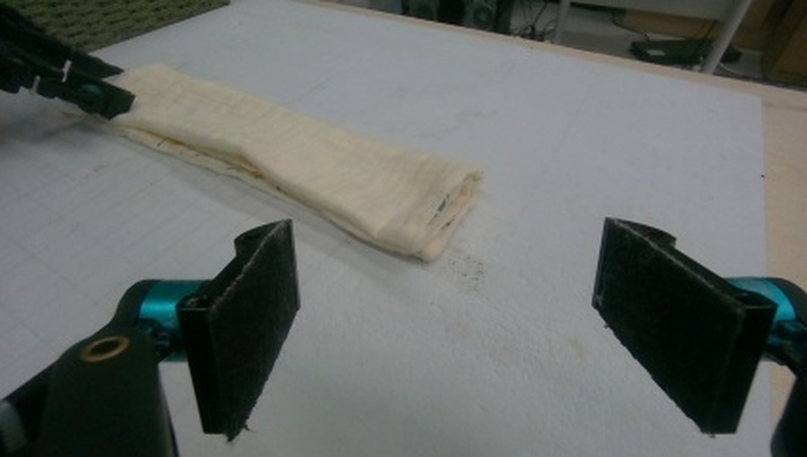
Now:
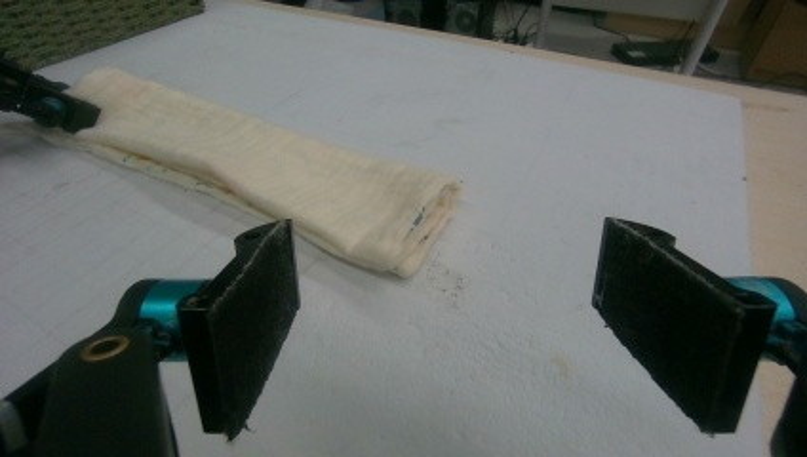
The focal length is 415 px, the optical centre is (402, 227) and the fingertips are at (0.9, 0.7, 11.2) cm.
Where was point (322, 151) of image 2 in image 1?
[348, 140]
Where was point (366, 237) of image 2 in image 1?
[392, 222]
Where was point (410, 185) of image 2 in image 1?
[434, 174]
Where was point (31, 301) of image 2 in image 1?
[77, 274]
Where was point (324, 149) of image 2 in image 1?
[350, 138]
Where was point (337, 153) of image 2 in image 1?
[363, 142]
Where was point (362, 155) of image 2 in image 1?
[387, 144]
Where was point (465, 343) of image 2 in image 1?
[485, 324]
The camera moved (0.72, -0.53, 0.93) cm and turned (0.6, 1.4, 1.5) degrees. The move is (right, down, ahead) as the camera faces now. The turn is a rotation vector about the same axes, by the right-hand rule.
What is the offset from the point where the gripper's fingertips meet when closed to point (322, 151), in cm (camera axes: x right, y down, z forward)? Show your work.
In image 1: (348, 140)
Lens distortion: small
With the camera's turn undone = (348, 140) rotated by (-0.6, -1.4, -1.5) degrees = (336, 146)
Parallax in x = 336 - 322 = 14 px
Pixels from centre = 336 - 402 = -66 px
Depth = (focal length * move right - pixels from centre * move ahead) / parallax = (415 * 0.72 - (-66) * 0.93) / 14 = (298.8 - (-61.38)) / 14 = 360.18 / 14 = 25.7 cm
Right of the camera = (x - centre x) * depth / focal length = (322 - 402) * 25.7 / 415 = -5.0 cm
Down from the camera = (y - centre y) * depth / focal length = (151 - 227) * 25.7 / 415 = -4.7 cm
Offset = (right, down, depth) - fingertips = (-5.0, -4.7, 25.7) - (0.9, 0.7, 11.2) = (-5.9, -5.4, 14.5) cm
If I closed now, would that point be between the fingertips? no
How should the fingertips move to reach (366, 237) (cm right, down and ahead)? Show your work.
In image 1: (392, 222)
Lens distortion: small
With the camera's turn undone = (392, 222) rotated by (-0.6, -1.4, -1.5) degrees = (382, 227)
Parallax in x = 382 - 366 = 16 px
Pixels from centre = 382 - 402 = -20 px
Depth = (focal length * move right - pixels from centre * move ahead) / parallax = (415 * 0.72 - (-20) * 0.93) / 16 = (298.8 - (-18.6)) / 16 = 317.4 / 16 = 19.8 cm
Right of the camera = (x - centre x) * depth / focal length = (366 - 402) * 19.8 / 415 = -1.7 cm
Down from the camera = (y - centre y) * depth / focal length = (237 - 227) * 19.8 / 415 = 0.5 cm
Offset = (right, down, depth) - fingertips = (-1.7, 0.5, 19.8) - (0.9, 0.7, 11.2) = (-2.6, -0.2, 8.6) cm
If I closed now, would that point be between the fingertips? no
